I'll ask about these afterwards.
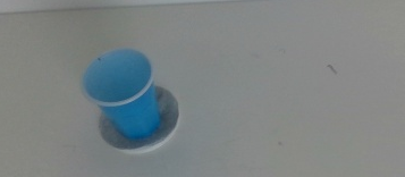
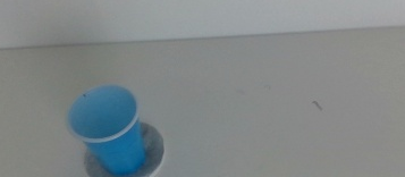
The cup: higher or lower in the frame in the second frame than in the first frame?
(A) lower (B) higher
A
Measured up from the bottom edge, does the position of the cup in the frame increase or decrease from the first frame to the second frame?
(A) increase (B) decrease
B
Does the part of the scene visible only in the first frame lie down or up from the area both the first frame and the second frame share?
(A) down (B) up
A
